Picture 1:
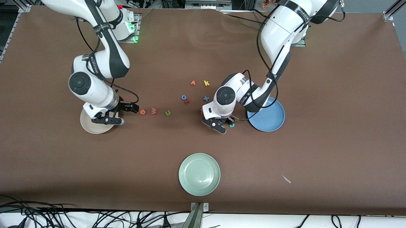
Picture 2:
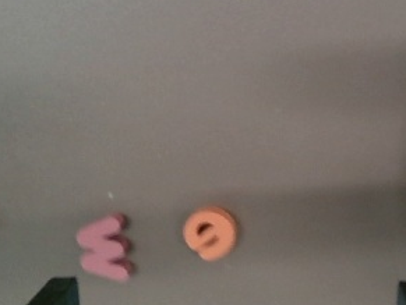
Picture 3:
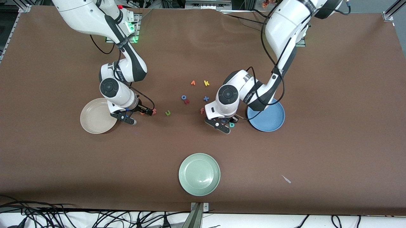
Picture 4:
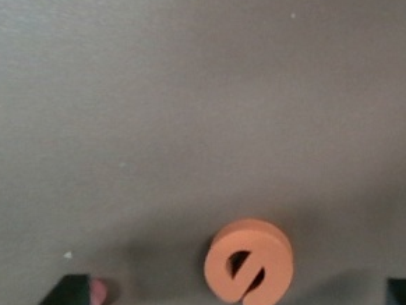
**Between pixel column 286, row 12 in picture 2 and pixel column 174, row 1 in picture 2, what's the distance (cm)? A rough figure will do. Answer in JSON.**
{"result_cm": 5}

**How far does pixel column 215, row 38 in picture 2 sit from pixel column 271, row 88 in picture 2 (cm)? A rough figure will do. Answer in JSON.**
{"result_cm": 4}

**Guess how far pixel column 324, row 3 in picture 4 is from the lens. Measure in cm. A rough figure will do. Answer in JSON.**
{"result_cm": 14}

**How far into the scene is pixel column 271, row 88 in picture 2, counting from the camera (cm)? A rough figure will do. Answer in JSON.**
{"result_cm": 26}

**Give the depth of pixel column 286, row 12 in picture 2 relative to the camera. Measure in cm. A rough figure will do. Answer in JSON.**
{"result_cm": 25}

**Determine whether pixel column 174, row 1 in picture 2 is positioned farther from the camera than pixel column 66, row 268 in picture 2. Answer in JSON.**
{"result": false}

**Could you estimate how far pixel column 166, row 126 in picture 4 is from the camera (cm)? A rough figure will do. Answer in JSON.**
{"result_cm": 16}

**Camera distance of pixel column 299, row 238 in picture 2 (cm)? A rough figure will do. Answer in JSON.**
{"result_cm": 29}

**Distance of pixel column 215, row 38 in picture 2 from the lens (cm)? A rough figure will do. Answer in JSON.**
{"result_cm": 26}

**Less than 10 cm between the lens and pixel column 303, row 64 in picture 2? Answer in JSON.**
{"result": false}

